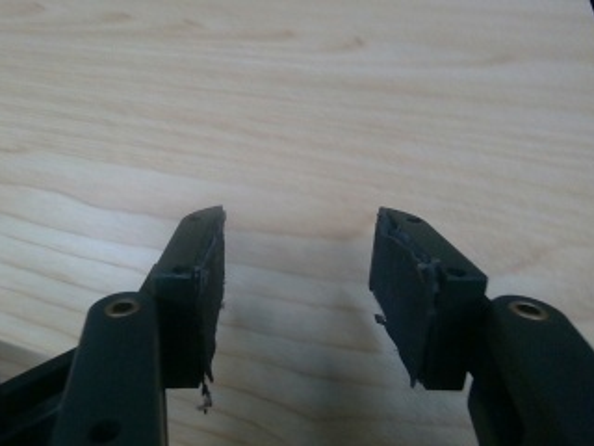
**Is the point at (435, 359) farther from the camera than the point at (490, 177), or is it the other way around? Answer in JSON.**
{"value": "point at (490, 177)"}

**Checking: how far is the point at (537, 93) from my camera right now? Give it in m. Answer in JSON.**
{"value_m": 0.176}

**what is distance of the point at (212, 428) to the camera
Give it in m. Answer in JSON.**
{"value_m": 0.100}

